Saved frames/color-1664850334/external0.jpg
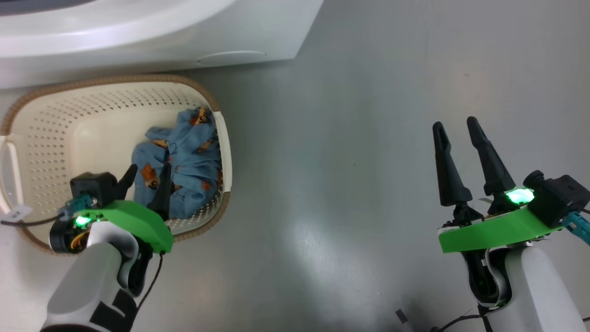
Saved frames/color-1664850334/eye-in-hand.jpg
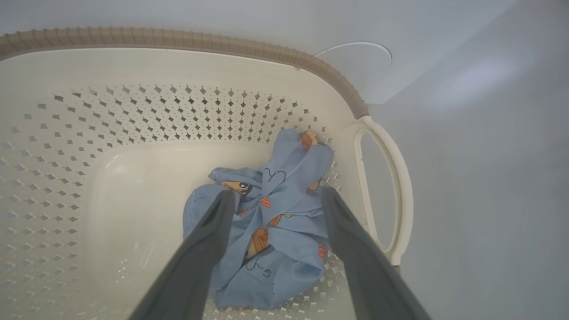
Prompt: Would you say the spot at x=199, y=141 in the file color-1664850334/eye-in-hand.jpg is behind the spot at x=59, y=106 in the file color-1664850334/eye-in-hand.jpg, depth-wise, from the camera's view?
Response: yes

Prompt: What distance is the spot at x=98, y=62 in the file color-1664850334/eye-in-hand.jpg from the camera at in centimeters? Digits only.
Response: 15.3

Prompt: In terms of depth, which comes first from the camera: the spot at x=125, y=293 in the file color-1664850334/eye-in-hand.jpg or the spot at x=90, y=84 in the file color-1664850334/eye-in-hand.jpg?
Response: spot at x=90, y=84 in the file color-1664850334/eye-in-hand.jpg

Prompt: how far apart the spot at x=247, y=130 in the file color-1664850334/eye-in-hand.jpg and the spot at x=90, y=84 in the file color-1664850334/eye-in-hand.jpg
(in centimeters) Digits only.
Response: 13.9

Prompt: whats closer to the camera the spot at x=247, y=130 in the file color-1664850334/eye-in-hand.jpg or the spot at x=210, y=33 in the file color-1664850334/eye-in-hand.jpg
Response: spot at x=210, y=33 in the file color-1664850334/eye-in-hand.jpg

